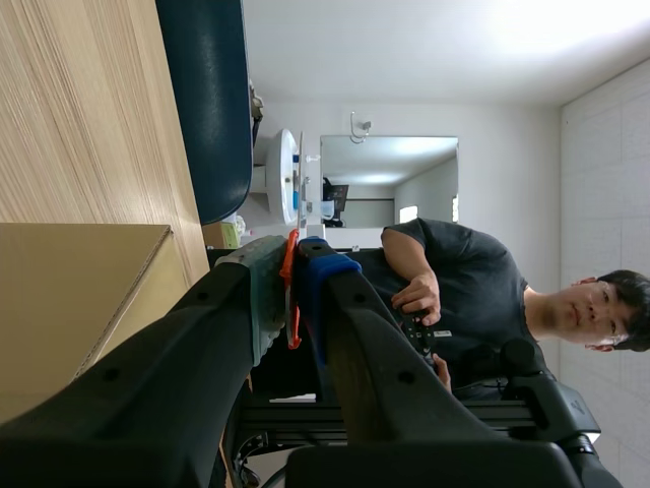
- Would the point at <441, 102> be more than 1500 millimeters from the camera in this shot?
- yep
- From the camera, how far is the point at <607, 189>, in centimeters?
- about 241.8 centimeters
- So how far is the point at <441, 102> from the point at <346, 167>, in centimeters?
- about 89.4 centimeters
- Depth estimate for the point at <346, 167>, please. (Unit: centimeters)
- about 329.0 centimeters
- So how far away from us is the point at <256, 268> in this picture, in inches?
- about 4.2 inches
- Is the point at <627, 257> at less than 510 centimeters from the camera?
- yep
